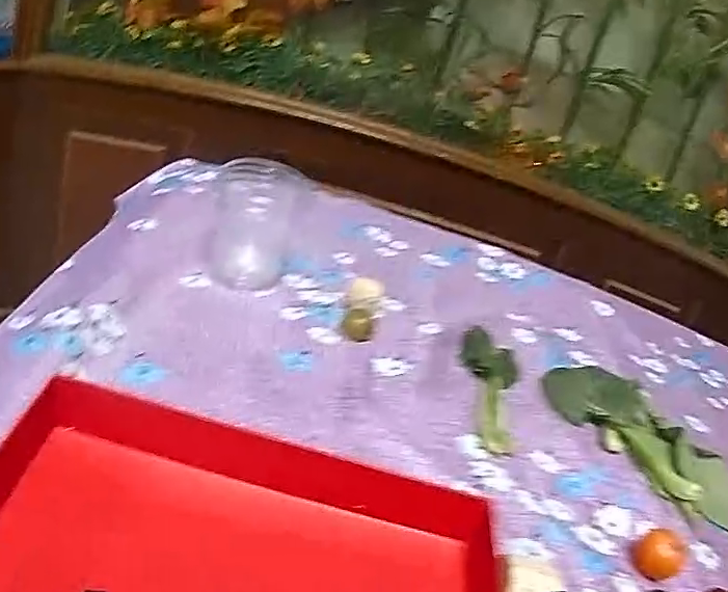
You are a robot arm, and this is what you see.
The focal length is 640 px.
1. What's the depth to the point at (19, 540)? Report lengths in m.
Around 0.233 m.
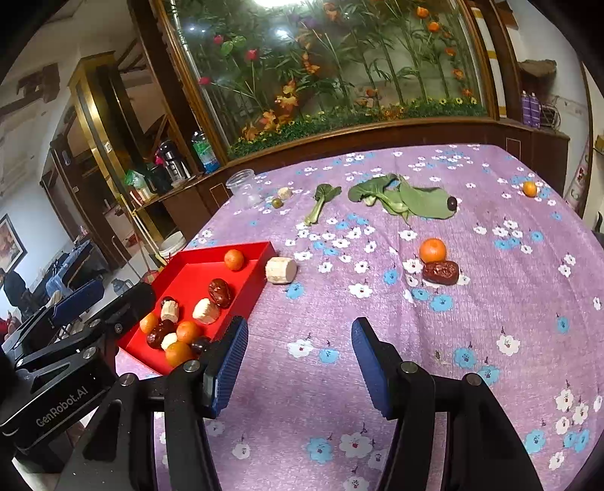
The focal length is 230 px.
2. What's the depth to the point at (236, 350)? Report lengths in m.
Around 0.090 m.
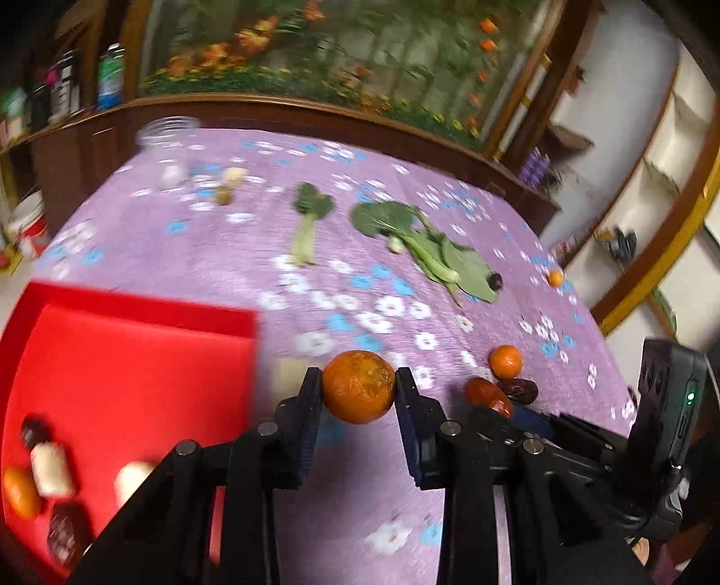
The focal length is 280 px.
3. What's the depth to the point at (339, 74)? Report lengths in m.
Around 0.877 m.
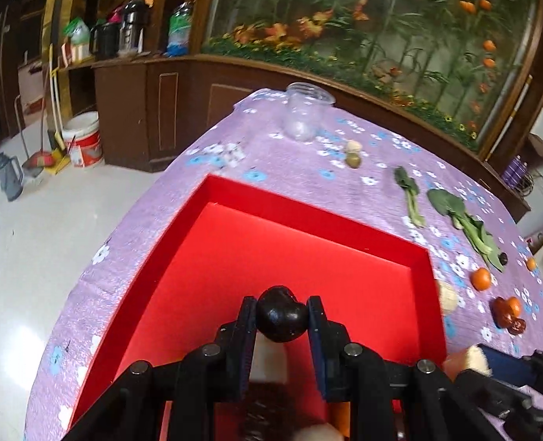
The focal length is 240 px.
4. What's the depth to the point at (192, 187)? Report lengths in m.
Around 0.243 m.
